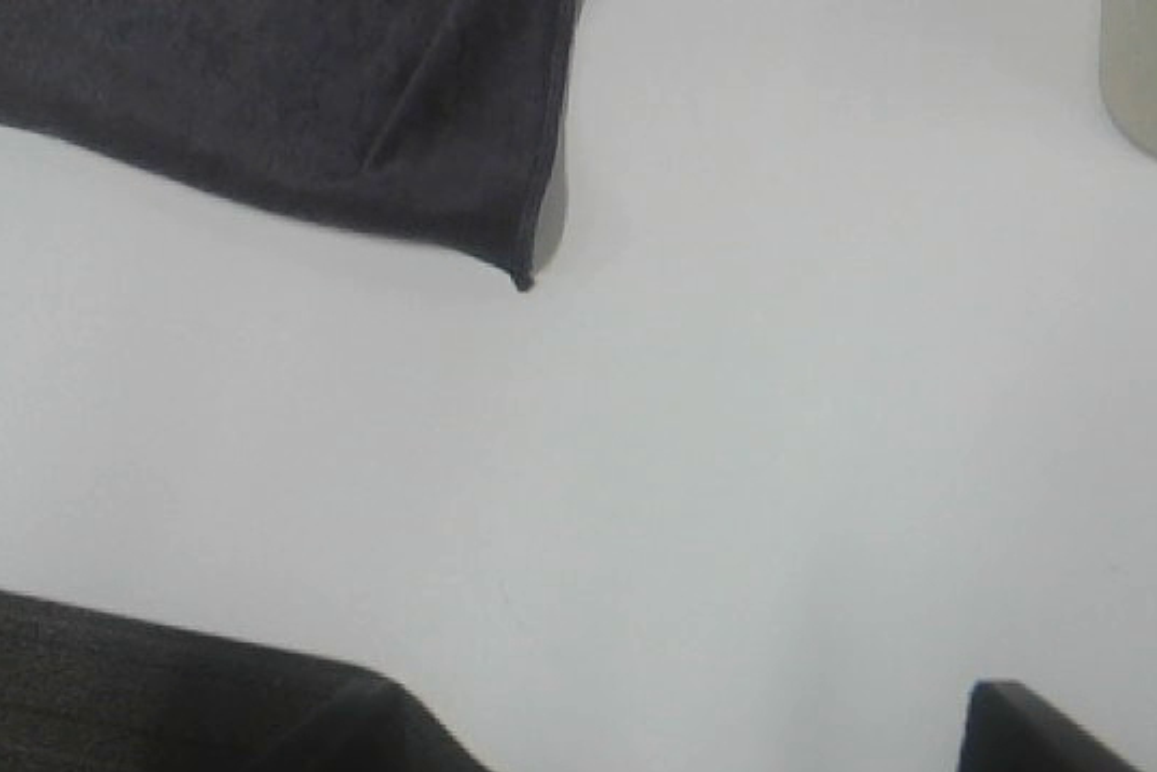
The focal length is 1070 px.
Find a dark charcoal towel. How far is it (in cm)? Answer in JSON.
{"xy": [386, 117], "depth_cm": 34.7}
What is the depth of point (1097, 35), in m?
0.348
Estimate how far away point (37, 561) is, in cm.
32.6
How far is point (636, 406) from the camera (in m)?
0.329
